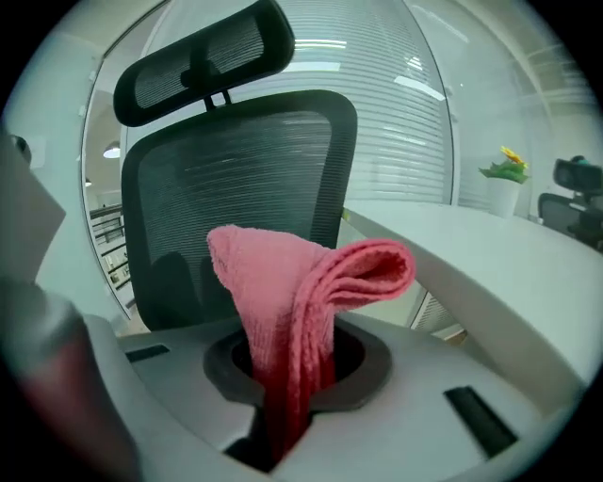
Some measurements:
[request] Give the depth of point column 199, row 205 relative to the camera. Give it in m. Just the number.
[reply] 0.206
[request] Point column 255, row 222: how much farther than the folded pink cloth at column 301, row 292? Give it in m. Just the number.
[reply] 0.148
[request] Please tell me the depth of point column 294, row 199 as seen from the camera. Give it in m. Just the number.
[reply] 0.205
